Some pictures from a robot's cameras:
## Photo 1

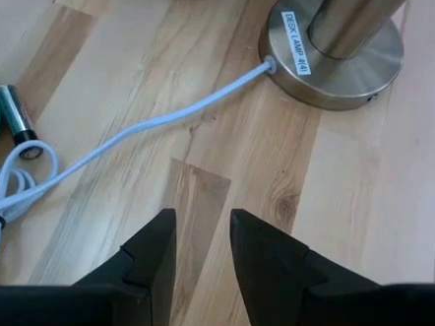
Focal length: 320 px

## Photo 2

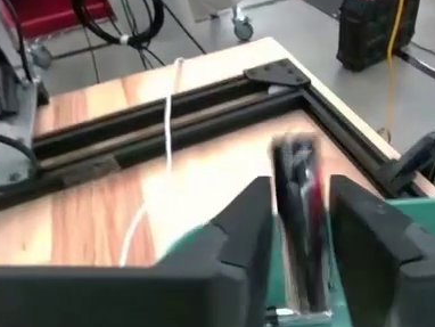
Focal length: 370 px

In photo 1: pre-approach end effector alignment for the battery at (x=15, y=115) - 10.7 centimetres to the left / 2.1 centimetres up
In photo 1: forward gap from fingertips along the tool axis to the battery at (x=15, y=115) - 9.7 centimetres
